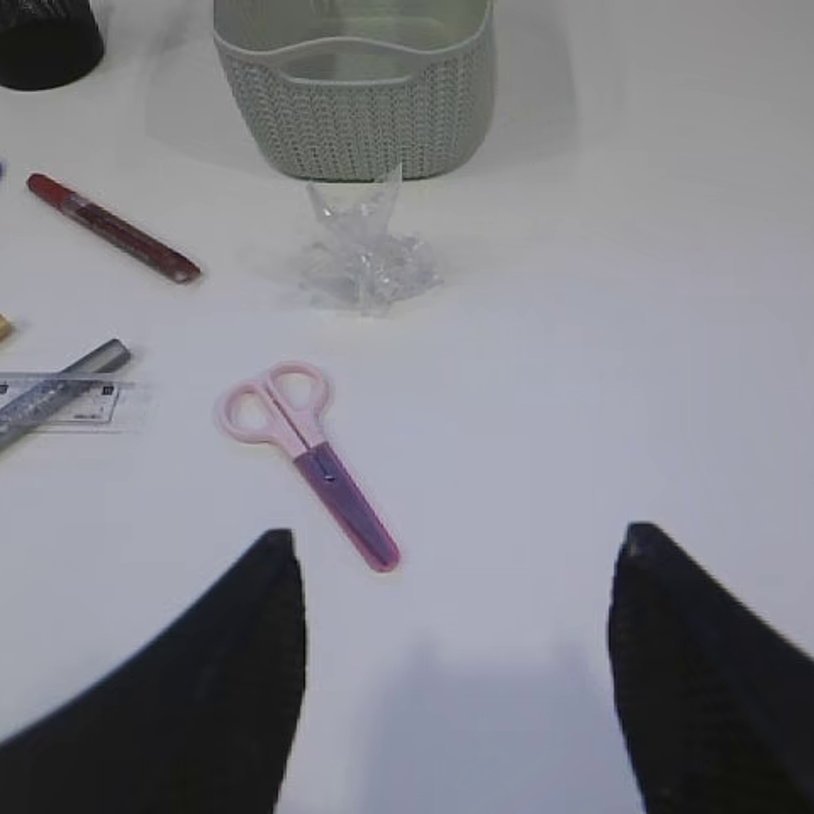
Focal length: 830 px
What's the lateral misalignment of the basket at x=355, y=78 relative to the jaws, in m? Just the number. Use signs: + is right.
-0.044
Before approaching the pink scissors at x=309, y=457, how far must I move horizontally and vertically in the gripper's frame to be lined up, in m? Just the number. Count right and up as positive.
[-0.062, -0.120]
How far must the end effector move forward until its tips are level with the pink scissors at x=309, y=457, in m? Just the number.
0.237
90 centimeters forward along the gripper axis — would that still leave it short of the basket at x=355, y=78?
no
